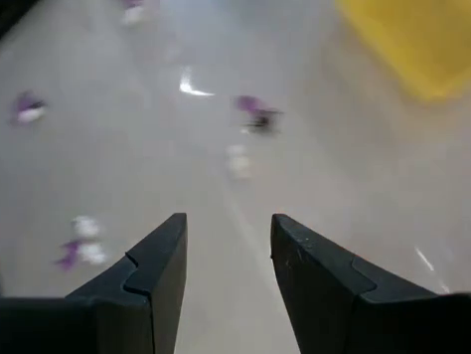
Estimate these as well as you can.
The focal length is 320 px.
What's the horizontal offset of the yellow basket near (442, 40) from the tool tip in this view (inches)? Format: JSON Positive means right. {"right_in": 7.6}
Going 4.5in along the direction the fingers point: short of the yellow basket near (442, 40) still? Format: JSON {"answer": true}
